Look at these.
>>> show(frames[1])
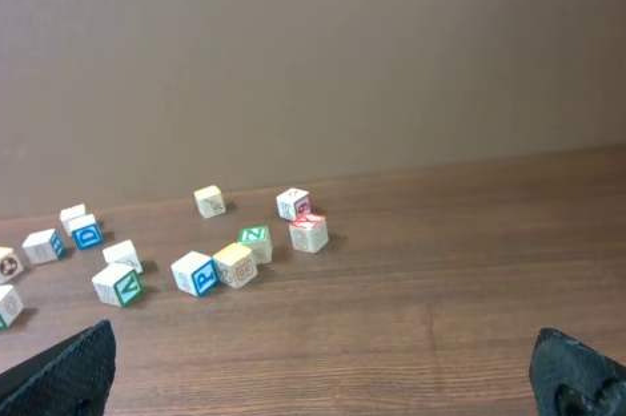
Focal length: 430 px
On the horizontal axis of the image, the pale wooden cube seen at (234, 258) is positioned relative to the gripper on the left.
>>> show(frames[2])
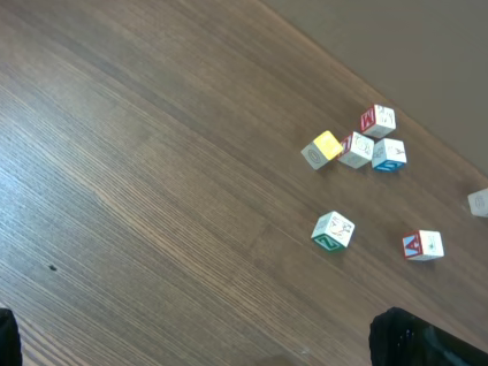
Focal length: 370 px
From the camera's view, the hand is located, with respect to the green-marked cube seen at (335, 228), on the left.
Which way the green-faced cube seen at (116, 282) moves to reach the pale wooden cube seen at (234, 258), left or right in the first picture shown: right.
